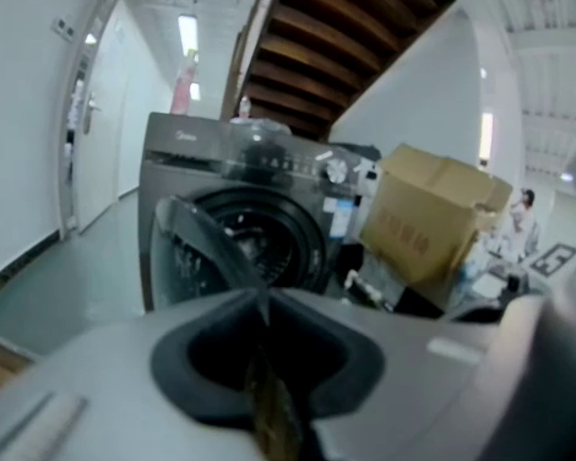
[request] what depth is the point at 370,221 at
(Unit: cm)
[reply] 106.9 cm
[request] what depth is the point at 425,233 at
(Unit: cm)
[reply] 74.8 cm
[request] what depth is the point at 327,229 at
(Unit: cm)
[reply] 53.4 cm
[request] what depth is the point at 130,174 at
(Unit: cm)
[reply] 190.4 cm
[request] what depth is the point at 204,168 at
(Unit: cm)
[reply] 36.6 cm
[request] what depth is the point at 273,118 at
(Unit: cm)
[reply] 192.8 cm
